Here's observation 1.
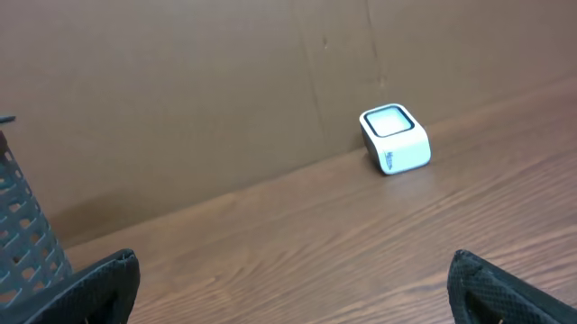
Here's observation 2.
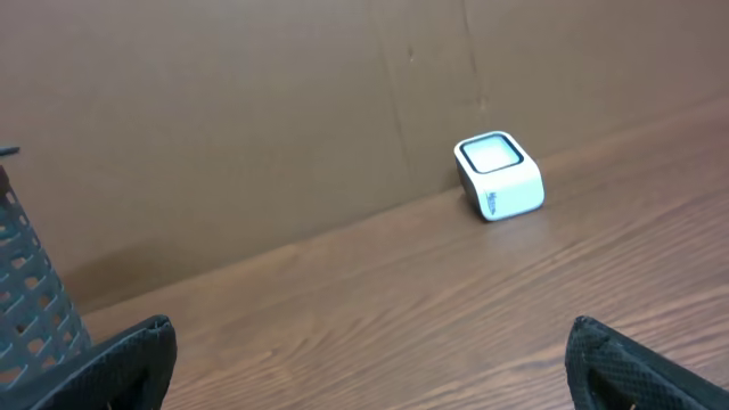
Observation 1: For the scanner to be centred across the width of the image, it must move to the left.
